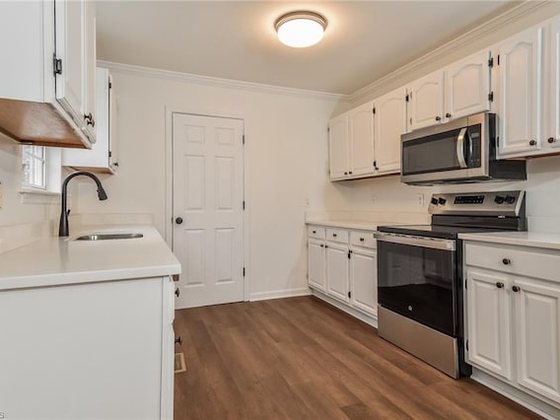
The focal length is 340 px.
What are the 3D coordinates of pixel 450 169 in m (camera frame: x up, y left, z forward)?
(0.30, -1.25, 2.48)

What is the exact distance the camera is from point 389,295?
270 centimetres

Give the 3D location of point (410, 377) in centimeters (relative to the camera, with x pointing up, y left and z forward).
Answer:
(-107, -83, 215)

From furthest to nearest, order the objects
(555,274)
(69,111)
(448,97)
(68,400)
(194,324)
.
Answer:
(194,324), (448,97), (555,274), (69,111), (68,400)

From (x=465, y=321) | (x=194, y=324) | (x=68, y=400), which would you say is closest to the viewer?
(x=68, y=400)

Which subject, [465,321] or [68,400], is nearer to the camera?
[68,400]

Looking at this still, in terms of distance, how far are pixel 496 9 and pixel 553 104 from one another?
3.22ft

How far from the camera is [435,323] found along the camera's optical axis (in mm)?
2283

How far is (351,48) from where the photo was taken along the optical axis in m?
3.03

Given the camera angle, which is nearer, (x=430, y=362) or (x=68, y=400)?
(x=68, y=400)

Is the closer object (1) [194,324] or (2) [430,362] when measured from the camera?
(2) [430,362]

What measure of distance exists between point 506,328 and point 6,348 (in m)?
2.26

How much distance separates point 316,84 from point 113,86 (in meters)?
2.17

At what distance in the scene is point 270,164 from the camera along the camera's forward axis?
13.1 ft

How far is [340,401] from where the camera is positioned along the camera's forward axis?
74.4 inches

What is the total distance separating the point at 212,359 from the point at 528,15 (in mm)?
3313

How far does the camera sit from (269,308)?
11.9 feet

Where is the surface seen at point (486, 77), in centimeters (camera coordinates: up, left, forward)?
(89, -139, 227)

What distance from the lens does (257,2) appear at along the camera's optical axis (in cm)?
232

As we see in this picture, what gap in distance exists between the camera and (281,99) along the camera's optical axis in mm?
4051

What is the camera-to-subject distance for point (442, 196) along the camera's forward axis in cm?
287

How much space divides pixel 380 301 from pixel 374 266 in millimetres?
295

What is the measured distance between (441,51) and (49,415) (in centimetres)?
359
